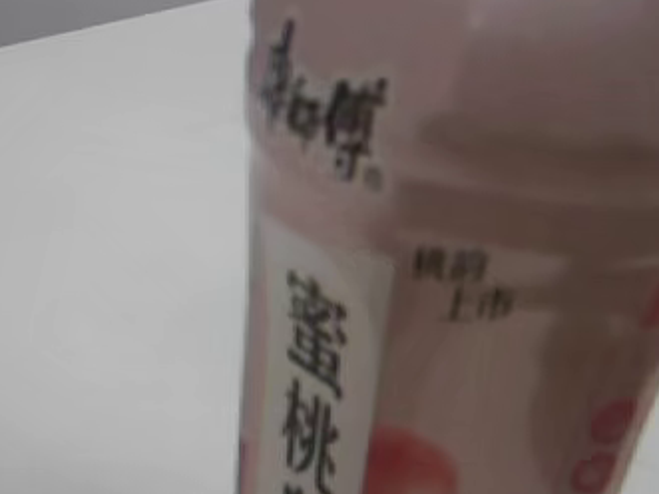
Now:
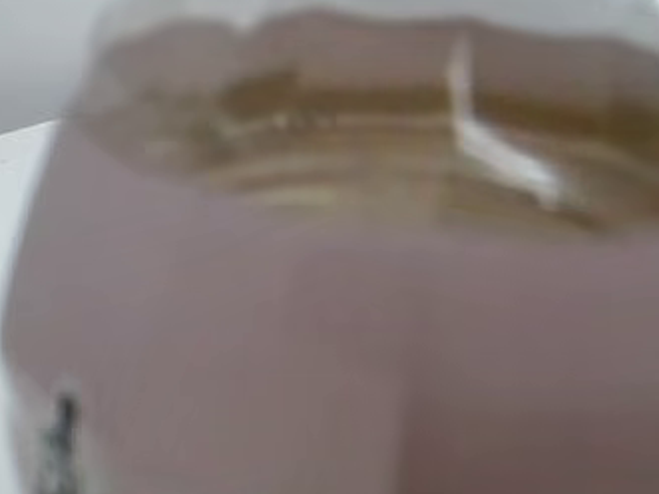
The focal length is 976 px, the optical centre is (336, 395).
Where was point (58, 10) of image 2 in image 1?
out of view
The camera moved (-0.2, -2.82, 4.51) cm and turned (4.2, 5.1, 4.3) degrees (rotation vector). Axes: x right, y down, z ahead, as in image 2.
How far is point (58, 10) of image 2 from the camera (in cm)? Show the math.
In image 1: out of view, so can't triangulate
Depth by eye ≈ 67.6 cm
